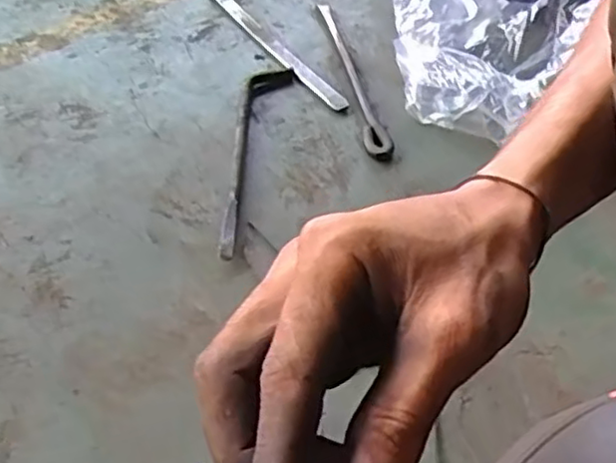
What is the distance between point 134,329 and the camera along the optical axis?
0.525 meters

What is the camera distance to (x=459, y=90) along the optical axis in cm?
70.2

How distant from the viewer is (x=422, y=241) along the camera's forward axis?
21.5cm

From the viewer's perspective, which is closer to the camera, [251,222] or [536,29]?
[251,222]

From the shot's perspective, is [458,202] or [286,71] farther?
[286,71]

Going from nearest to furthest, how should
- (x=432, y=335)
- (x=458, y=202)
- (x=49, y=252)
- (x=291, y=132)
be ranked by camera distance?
(x=432, y=335) < (x=458, y=202) < (x=49, y=252) < (x=291, y=132)

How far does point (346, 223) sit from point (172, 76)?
22.98 inches

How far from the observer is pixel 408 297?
0.212 m

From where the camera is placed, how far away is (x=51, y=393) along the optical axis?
488 millimetres

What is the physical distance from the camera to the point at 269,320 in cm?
22.0

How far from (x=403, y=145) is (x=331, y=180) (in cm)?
9.6

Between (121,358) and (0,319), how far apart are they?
0.345 ft

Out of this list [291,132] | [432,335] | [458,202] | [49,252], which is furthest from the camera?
[291,132]

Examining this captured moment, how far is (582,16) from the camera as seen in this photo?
734 mm

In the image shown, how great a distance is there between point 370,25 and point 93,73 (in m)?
0.344

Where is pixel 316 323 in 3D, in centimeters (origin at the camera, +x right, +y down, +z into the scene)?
(0.2, 2.7, 20.0)

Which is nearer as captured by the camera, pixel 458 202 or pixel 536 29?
pixel 458 202

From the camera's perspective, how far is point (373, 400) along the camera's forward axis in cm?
20.6

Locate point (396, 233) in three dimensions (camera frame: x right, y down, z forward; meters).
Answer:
(0.028, 0.001, 0.214)

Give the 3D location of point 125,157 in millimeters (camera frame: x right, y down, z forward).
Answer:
(-179, -73, 660)

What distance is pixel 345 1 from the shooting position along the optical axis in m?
0.885

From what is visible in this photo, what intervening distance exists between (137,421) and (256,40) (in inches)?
18.92

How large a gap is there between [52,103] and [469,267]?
594 millimetres
